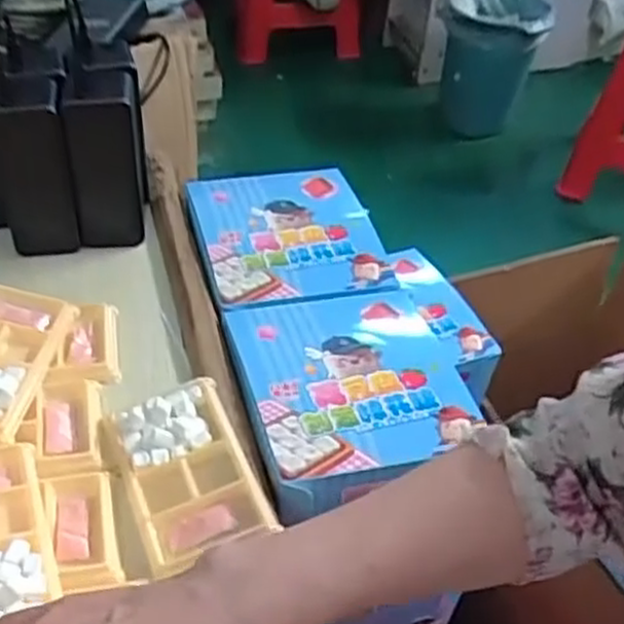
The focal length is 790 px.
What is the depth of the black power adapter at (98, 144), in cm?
64.6
